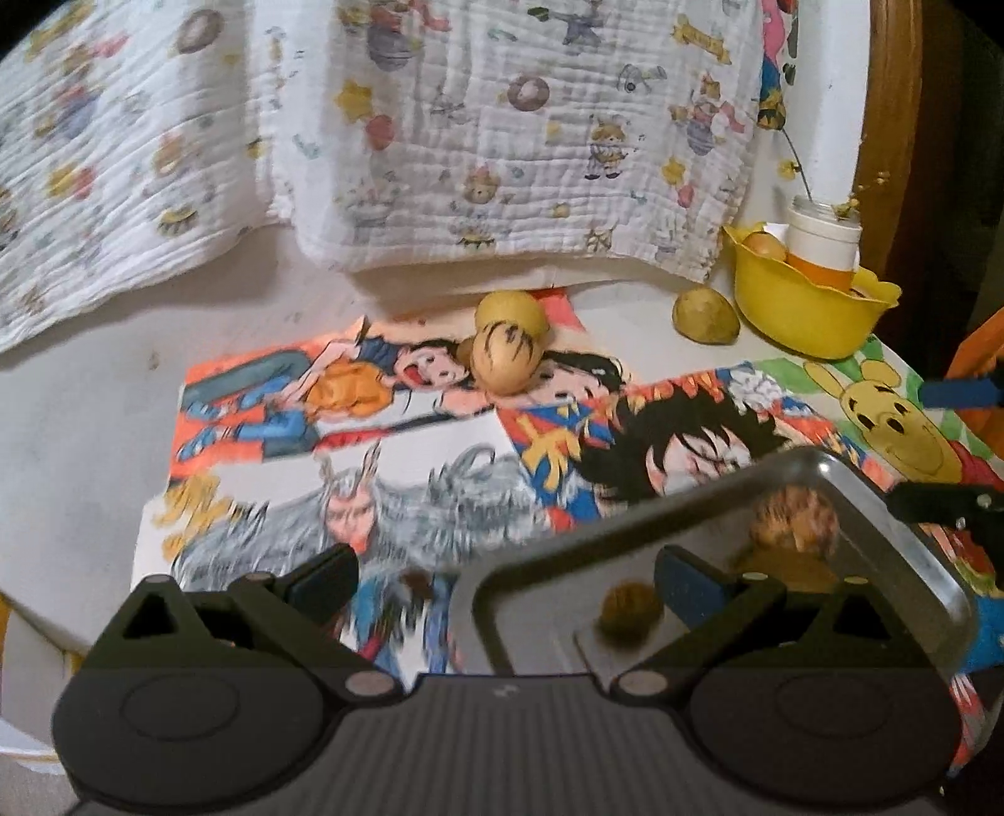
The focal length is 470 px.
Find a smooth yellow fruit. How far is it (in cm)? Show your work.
Pixel: (518, 307)
Edges: (477, 307), (546, 319)
Size in pixels = √((546 - 477)² + (319 - 307)²) = 70 px
Real size ≈ 5.9 cm
Depth = focal length × real size / size in pixels = 470 × 5.9 / 70 = 39.6 cm
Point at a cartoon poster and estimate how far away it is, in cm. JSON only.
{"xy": [420, 503], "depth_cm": 26.8}
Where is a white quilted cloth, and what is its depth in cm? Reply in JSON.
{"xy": [406, 131], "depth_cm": 27.3}
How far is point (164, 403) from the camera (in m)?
0.366
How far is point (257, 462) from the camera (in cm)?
28.1
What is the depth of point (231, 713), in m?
0.044
